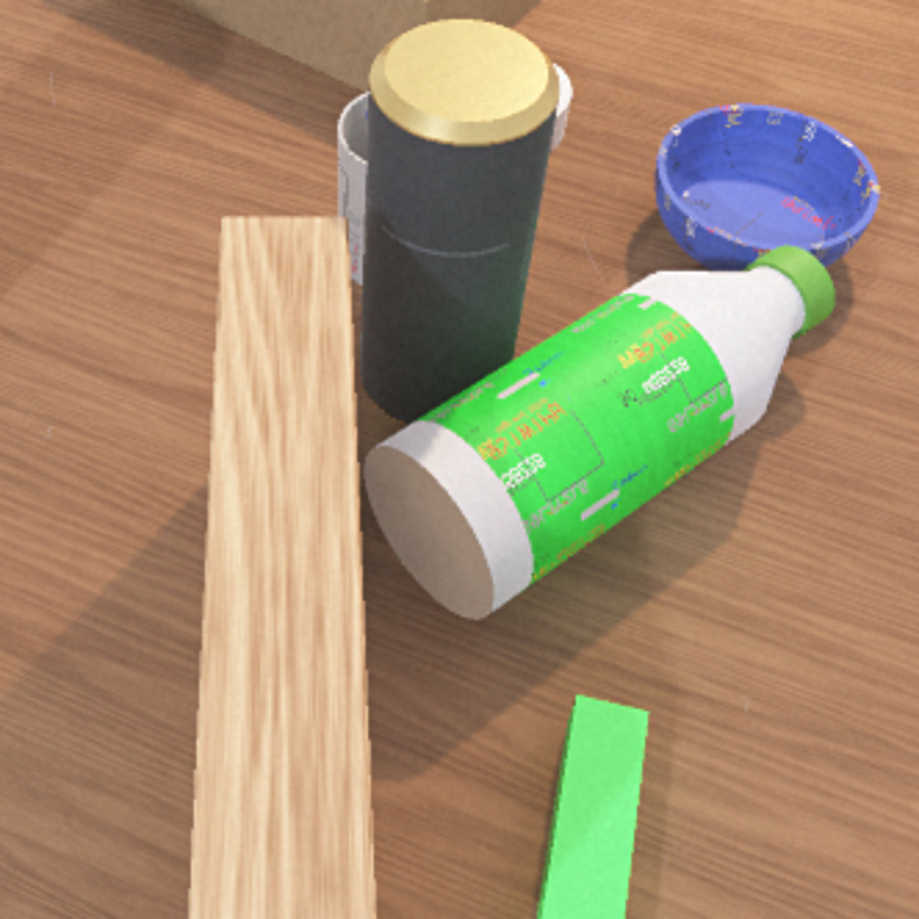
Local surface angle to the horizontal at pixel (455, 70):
0°
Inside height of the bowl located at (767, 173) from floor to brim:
2.6 centimeters
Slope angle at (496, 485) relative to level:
24°
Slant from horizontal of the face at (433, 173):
90°
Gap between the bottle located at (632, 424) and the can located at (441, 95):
0.6 centimeters
